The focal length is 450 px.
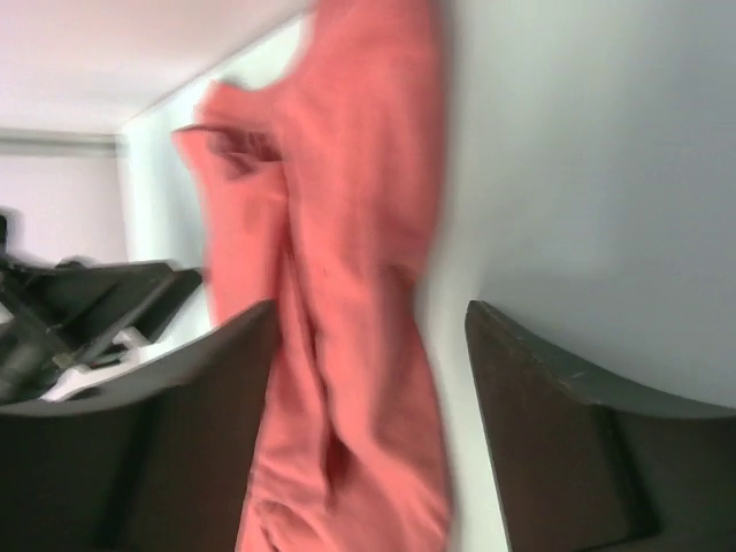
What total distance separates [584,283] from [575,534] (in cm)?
7.9

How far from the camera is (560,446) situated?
0.258ft

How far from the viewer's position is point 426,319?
0.183 metres

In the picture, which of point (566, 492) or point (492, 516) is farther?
point (492, 516)

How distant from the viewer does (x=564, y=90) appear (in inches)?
5.23

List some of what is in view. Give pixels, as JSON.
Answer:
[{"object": "cloth", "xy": [334, 288]}]

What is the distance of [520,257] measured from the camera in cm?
14.9

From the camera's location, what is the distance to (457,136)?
6.48 inches

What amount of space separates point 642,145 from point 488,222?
5.5 centimetres

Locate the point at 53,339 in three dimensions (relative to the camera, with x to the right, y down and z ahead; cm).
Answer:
(-20.4, 4.0, 28.4)

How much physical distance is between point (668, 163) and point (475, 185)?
6.4cm

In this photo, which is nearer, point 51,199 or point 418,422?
point 418,422

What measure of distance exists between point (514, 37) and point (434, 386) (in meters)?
0.136

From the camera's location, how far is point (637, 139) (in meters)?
0.117

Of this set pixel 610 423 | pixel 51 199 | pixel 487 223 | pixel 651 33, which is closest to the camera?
pixel 610 423

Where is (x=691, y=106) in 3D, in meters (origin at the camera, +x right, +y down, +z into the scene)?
(0.087, -0.045, 0.106)

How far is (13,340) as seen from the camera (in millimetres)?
289

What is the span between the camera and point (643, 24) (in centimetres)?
11.4
